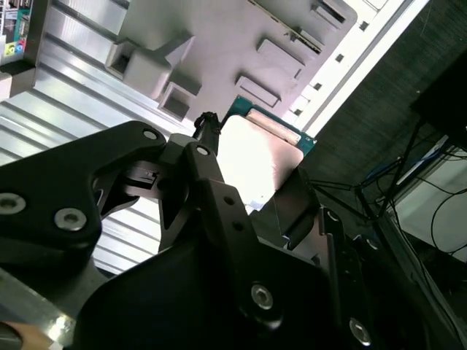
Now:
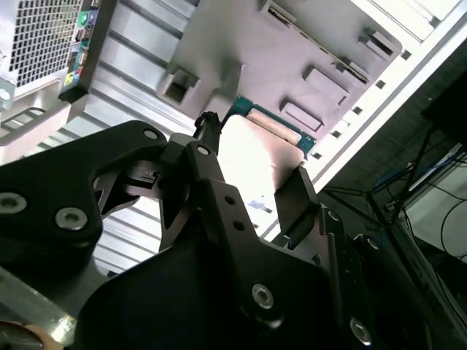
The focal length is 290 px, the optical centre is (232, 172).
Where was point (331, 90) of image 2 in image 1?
[286, 62]
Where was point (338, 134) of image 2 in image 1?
[299, 112]
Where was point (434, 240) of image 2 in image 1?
[424, 236]
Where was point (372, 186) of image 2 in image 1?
[361, 180]
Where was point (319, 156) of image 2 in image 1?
hidden
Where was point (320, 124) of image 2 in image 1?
[277, 99]
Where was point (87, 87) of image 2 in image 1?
[34, 61]
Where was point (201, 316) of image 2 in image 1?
on the gripper
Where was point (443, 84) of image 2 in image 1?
[431, 76]
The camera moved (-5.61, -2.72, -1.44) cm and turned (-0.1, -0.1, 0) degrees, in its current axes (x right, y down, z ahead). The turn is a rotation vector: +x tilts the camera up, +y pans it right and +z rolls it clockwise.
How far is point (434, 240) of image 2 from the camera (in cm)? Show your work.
Match in image 1: (424, 236)
Lens distortion: small
With the camera's turn undone = (424, 236) rotated by (0.1, 0.1, 0) degrees = (425, 236)
Parallax in x = 425 − 434 = -9 px, too small to triangulate
Depth ≈ 140.6 cm
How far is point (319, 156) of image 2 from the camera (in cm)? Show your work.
Match in image 1: hidden, so can't triangulate
Depth ≈ 40.7 cm
